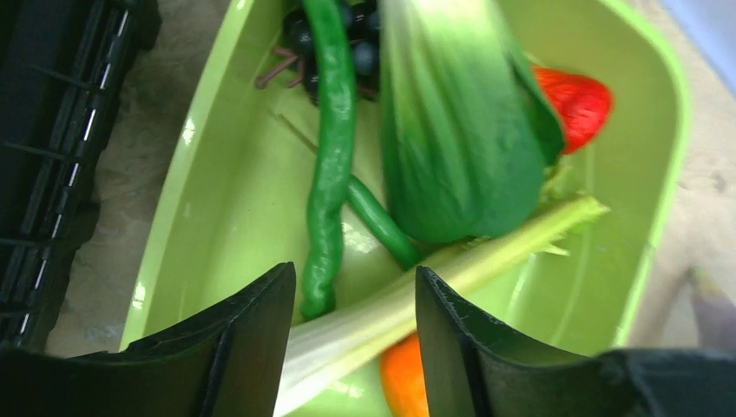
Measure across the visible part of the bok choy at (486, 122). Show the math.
Physical size ≈ 9.8 cm
Opposite edges: (380, 122), (558, 122)
Size in pixels = 558 - 380 = 178 px
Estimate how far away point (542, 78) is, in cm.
25.7
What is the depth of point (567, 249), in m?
0.286
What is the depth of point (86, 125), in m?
0.128
